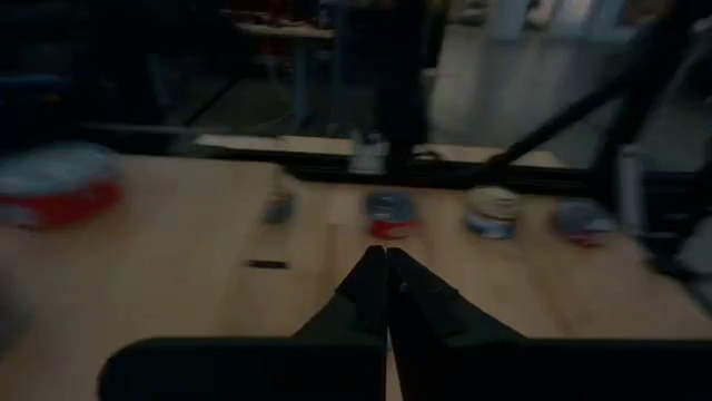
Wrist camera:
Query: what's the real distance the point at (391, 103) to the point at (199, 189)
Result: Looks like 34.0 cm.
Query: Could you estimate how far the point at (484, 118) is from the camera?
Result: I'd say 316.7 cm.
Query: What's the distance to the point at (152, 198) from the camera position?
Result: I'd say 30.7 cm.
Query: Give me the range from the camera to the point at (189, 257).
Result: 25.2 cm, roughly.
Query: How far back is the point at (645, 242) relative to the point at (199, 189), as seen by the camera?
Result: That's about 22.7 cm.
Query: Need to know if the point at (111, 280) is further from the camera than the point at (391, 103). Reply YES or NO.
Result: NO
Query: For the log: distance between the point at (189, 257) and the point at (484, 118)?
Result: They're about 326.1 cm apart.
